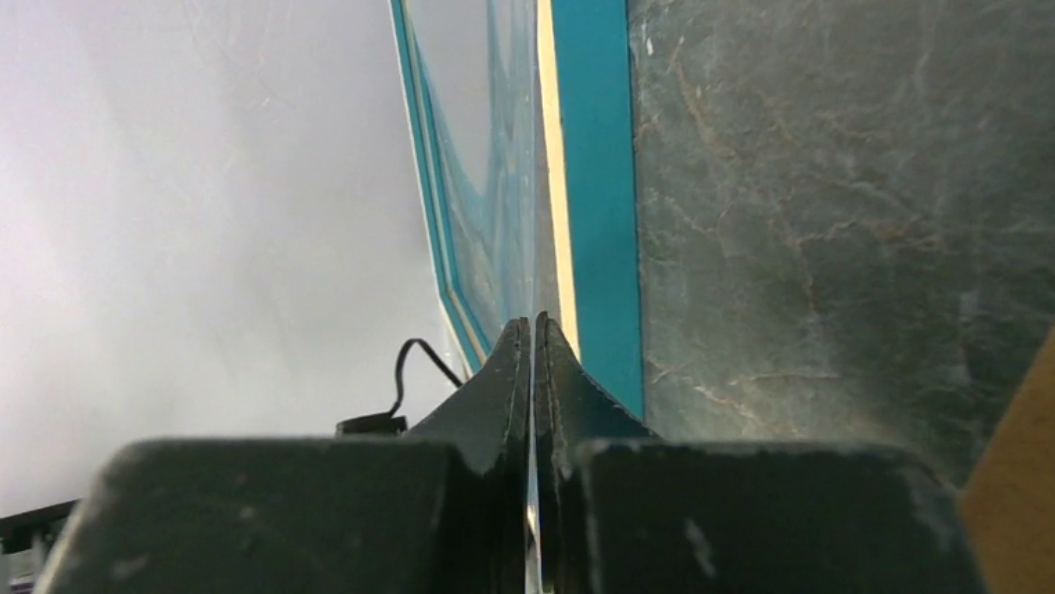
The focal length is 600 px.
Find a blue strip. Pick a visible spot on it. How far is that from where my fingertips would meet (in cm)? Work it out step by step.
Where the fingertips would meet: pixel (533, 331), depth ≈ 15.0 cm
Blue strip: pixel (584, 25), depth ≈ 14.8 cm
Ahead = object depth - fingertip depth = 14.8 - 15.0 = -0.2 cm
Right of the fingertips ≈ 1.3 cm
Down from the fingertips ≈ -7.6 cm
Distance = sqrt(ahead^2 + right^2 + down^2) = sqrt((-0.2)^2 + 1.3^2 + (-7.6)^2) = 7.7 cm
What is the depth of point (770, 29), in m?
0.102
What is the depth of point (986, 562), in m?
0.079
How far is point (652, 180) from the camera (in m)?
0.154
